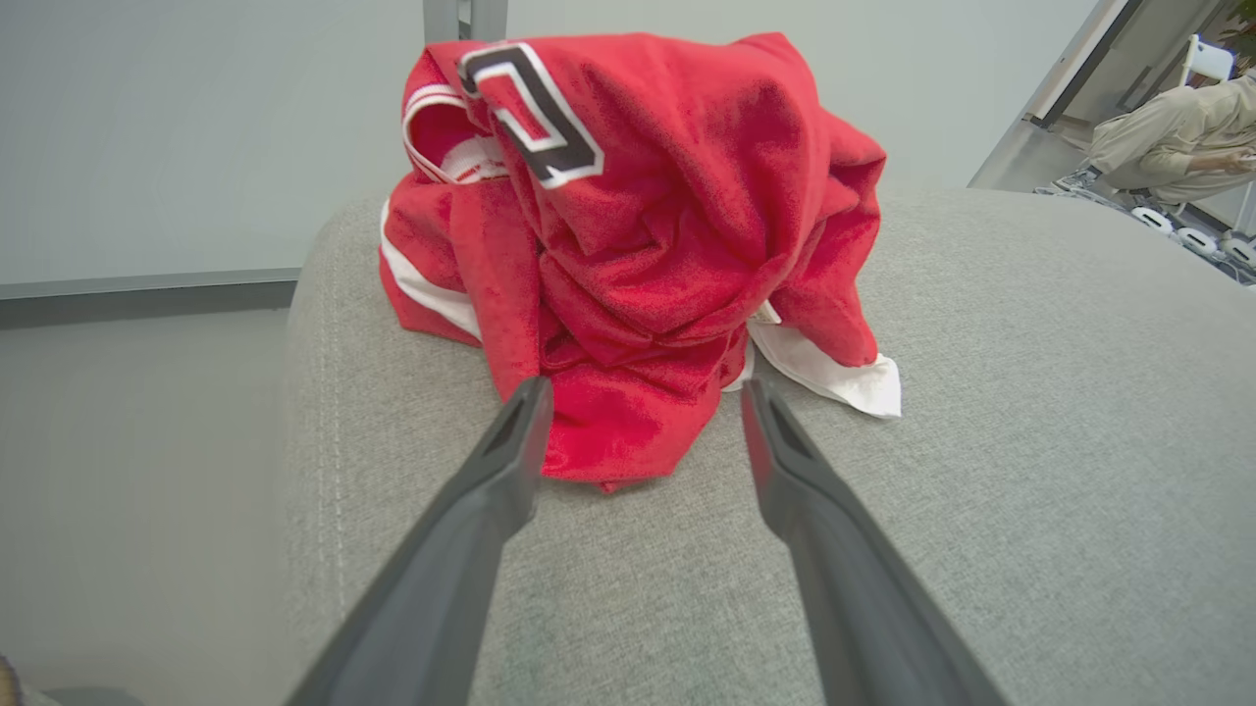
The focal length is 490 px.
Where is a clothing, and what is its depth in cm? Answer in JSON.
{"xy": [634, 194], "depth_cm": 12.7}
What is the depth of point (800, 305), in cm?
18.1
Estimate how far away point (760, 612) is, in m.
0.159
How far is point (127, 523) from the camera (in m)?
0.458
